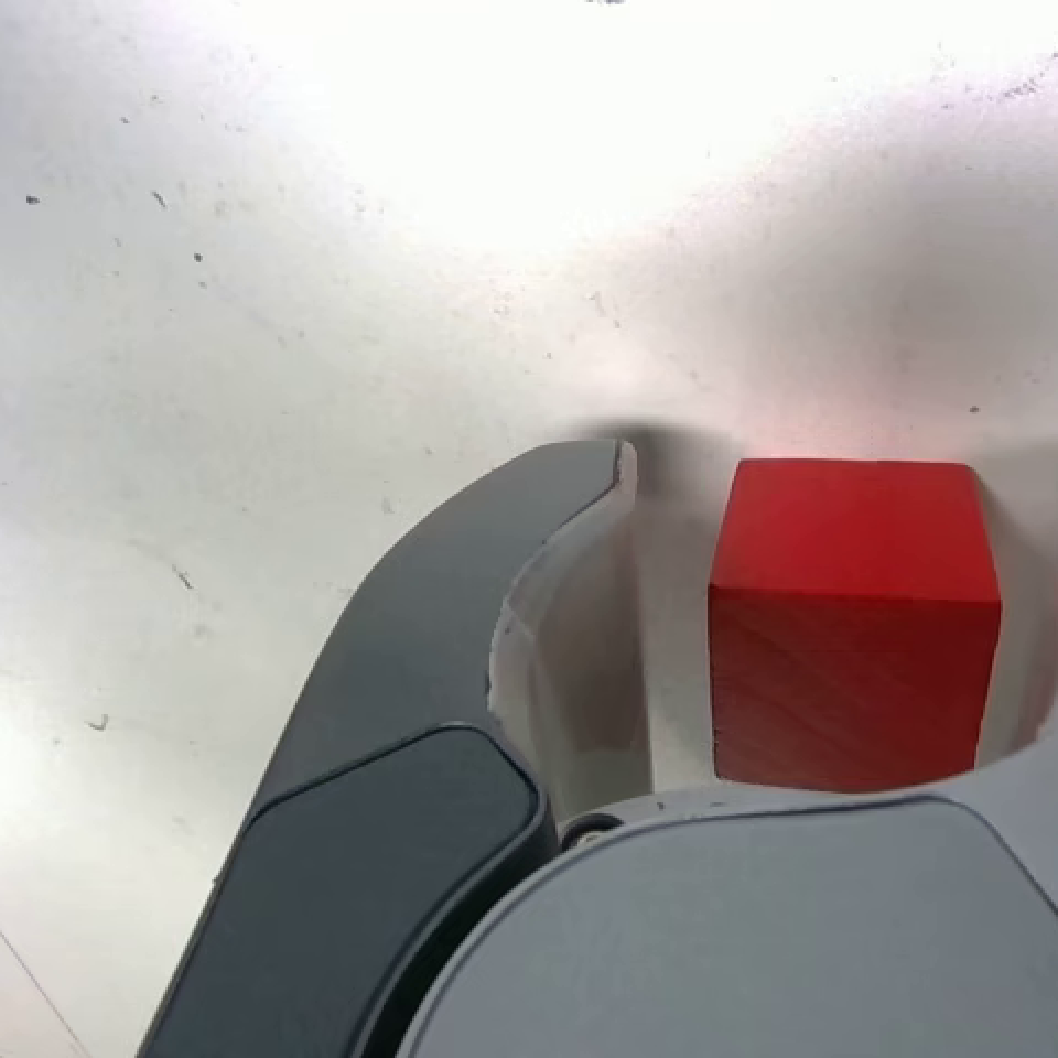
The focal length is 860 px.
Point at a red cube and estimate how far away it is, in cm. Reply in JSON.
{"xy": [854, 585], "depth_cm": 11.9}
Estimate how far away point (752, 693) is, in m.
0.129
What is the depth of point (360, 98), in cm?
13.6
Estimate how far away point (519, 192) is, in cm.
13.9
